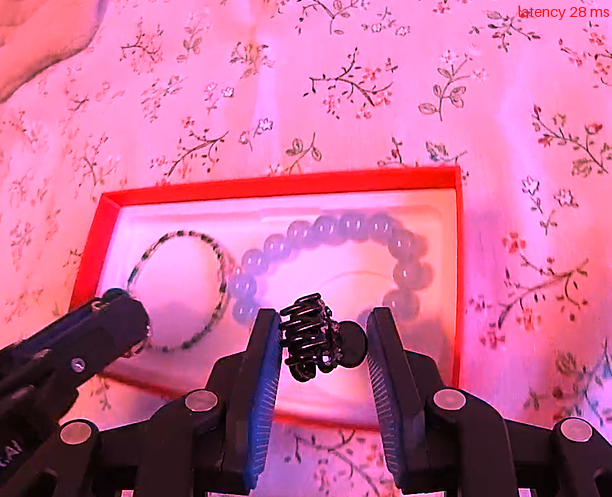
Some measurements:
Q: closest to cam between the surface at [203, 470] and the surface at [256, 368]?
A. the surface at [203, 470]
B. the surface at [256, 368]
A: A
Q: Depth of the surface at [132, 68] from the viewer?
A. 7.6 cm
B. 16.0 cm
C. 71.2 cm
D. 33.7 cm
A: D
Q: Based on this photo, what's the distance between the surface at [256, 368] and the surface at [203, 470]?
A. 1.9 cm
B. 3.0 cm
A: B
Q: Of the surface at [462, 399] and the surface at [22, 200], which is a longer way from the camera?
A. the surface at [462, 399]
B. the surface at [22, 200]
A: B
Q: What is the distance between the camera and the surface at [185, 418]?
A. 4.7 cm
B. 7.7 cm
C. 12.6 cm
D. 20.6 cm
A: B
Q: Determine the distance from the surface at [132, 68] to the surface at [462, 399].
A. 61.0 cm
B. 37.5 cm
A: B
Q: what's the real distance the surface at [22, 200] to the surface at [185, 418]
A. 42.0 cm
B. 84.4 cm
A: A
